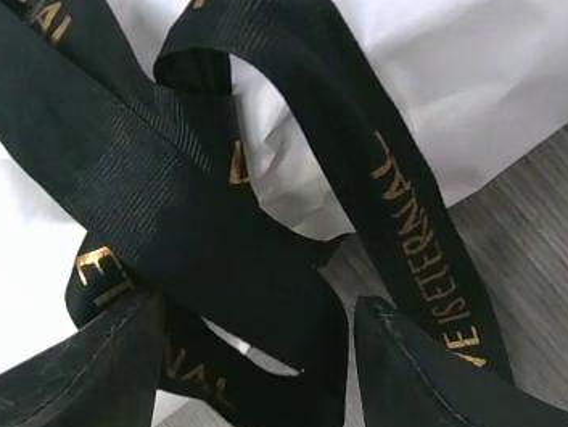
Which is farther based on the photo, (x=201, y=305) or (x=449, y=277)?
(x=449, y=277)

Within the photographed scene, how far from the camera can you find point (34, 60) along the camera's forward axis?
5.19 inches

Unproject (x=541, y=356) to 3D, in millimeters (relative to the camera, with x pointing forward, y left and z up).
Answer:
(179, -73, -41)

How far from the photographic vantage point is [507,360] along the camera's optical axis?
0.17 meters

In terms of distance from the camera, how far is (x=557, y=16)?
12.1 centimetres

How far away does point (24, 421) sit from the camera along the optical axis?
70 millimetres

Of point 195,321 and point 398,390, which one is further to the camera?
point 195,321

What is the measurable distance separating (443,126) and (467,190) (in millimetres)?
24

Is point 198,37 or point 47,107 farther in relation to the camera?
point 47,107

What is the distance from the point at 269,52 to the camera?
10.8 centimetres

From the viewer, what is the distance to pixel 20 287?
0.15 meters

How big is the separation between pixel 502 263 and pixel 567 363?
0.03 metres

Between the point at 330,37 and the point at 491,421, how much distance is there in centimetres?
7.1

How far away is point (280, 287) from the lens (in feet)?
0.43

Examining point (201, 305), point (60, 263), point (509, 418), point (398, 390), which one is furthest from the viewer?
point (60, 263)

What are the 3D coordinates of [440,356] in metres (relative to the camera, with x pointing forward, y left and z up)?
(0.100, -0.025, -0.023)

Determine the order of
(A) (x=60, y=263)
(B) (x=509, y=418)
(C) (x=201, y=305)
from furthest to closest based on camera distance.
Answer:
(A) (x=60, y=263)
(C) (x=201, y=305)
(B) (x=509, y=418)

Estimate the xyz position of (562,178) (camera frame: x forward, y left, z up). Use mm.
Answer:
(177, -77, 10)

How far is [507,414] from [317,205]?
3.07 inches

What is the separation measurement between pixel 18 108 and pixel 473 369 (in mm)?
103

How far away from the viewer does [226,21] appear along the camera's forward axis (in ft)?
0.35

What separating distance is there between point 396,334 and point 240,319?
0.03 m

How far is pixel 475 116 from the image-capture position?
132 mm
